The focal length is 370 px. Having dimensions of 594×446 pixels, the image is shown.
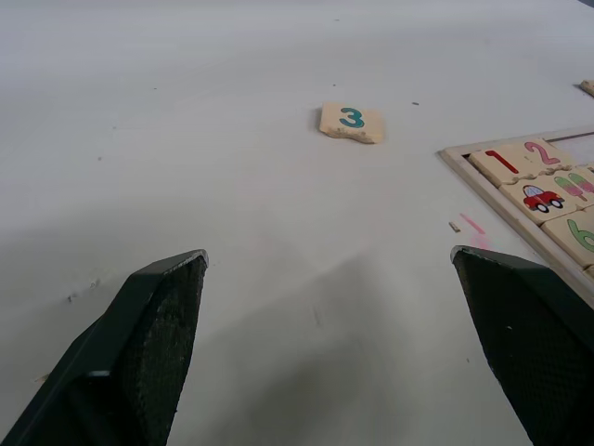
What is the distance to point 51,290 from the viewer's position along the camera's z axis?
0.369 ft

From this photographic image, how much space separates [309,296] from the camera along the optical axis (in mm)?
130

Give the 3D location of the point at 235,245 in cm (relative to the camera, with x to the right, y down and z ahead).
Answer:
(-2.3, 0.9, 13.8)

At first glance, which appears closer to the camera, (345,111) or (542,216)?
(542,216)

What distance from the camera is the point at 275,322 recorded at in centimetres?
12.0

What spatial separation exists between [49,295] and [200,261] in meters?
0.05

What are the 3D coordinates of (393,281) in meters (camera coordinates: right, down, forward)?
(0.037, 0.023, 0.142)

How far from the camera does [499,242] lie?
0.17m

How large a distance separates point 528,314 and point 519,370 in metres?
0.01

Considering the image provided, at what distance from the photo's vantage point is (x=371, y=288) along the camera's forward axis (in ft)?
0.45

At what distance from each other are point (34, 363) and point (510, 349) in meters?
0.12

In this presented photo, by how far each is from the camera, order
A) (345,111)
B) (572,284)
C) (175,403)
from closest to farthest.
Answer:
1. (175,403)
2. (572,284)
3. (345,111)

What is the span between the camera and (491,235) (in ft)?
0.57

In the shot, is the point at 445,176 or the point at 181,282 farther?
the point at 445,176

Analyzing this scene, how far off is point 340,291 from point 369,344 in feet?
0.07

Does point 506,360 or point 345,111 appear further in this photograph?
point 345,111

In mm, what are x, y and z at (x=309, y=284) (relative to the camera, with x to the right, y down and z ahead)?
(5, 22, 133)

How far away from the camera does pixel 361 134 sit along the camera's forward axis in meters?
0.20

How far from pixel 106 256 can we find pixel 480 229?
0.16 meters

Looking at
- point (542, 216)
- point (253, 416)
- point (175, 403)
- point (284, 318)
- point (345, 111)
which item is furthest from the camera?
point (345, 111)

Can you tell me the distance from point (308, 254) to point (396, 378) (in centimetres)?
5.3

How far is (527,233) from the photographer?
6.93 inches

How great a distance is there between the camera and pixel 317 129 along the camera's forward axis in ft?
0.67
